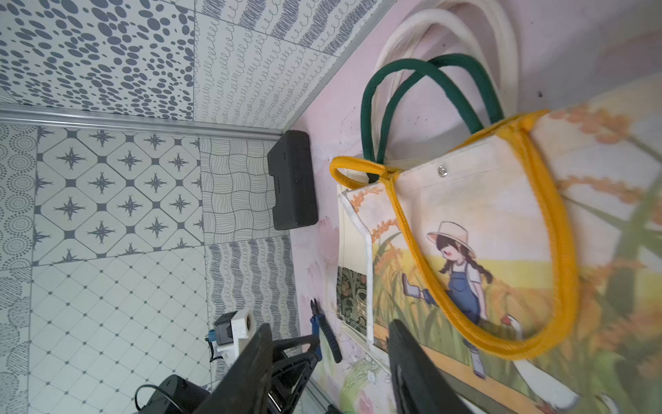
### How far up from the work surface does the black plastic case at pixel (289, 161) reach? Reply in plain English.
In this pose, the height of the black plastic case at pixel (289, 161) is 0.067 meters.

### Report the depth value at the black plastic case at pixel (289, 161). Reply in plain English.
Measured from the camera, the black plastic case at pixel (289, 161) is 0.574 meters away.

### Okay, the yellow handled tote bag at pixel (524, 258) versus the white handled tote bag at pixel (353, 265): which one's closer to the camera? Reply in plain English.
The yellow handled tote bag at pixel (524, 258) and the white handled tote bag at pixel (353, 265) differ in depth, and the closer of them is the yellow handled tote bag.

